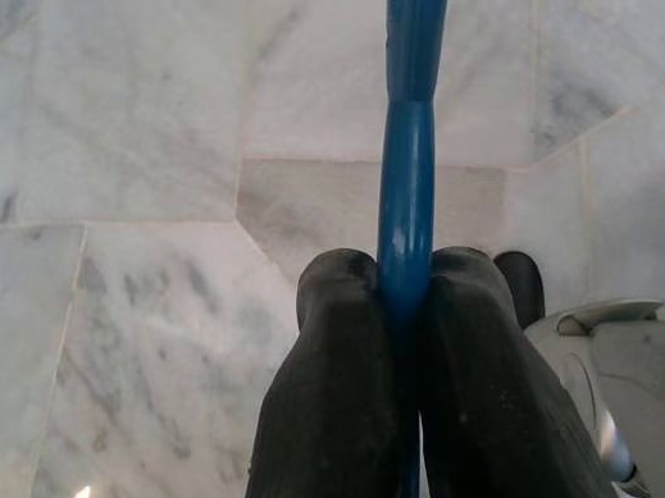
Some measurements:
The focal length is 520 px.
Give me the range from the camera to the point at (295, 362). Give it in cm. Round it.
7
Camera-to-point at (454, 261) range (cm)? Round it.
9
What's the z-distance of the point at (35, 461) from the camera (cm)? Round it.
72
